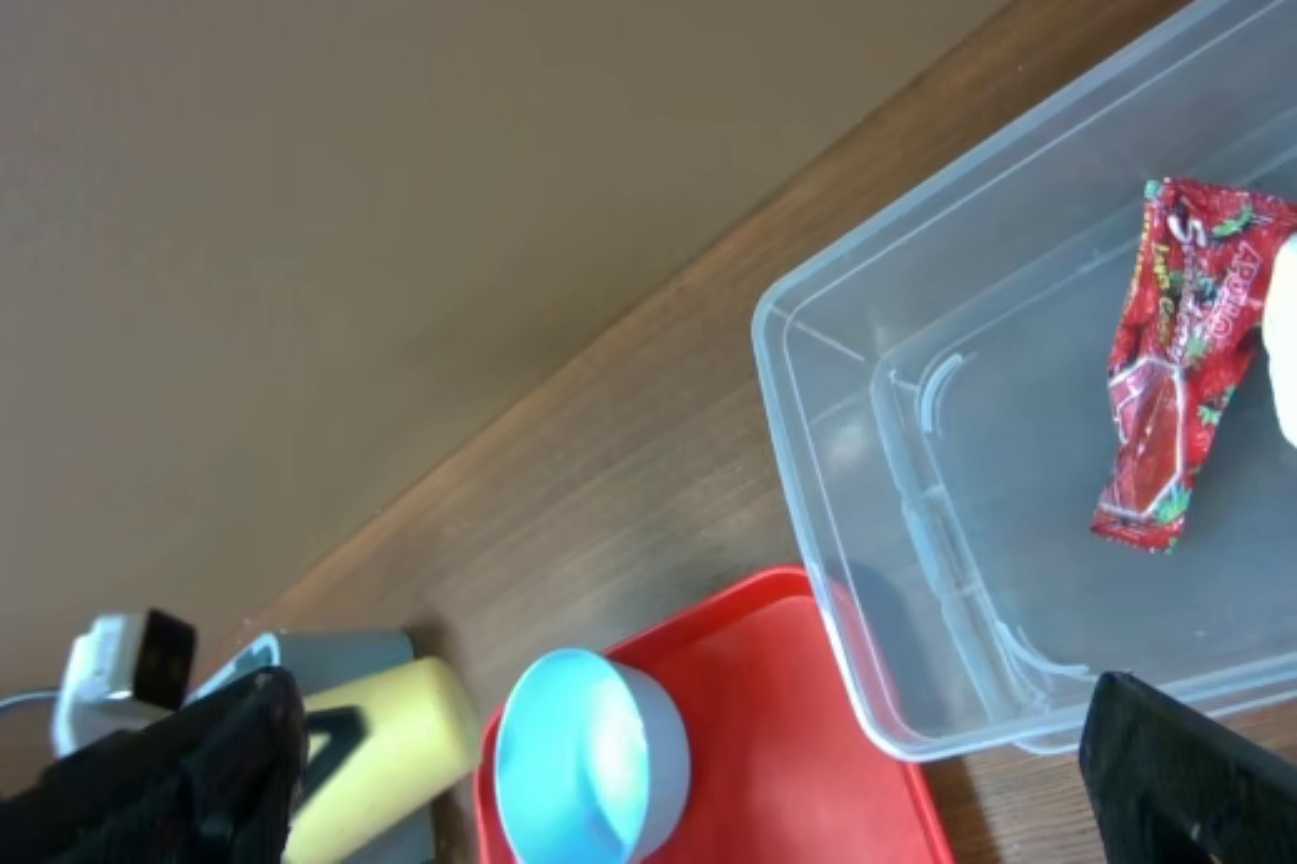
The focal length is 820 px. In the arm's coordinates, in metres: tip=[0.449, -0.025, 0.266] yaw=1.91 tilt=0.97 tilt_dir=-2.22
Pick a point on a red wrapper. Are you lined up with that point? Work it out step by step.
Red wrapper: pixel (1215, 234)
Going straight down, the gripper lands at: (1165, 695)
Gap right in the image ≈ 0.049 m
Gap up in the image ≈ 0.156 m
Image right, in the arm's axes = (cos(yaw), sin(yaw)) = (cos(1.91), sin(1.91)) = (-0.333, 0.943)
Image up, in the arm's axes = (-sin(yaw), cos(yaw)) = (-0.943, -0.333)
Move = gap right · image right + gap up · image up = 0.049 · (-0.333, 0.943) + 0.156 · (-0.943, -0.333) = (-0.163, -0.006) m
Goal = tip + move = (0.449, -0.025) + (-0.163, -0.006) = (0.286, -0.031) m
Distance to move = √((-0.163)² + (-0.006)²) = 0.163 m
Lined up (within 0.02 m)? 0.163 ≥ 0.02, so no
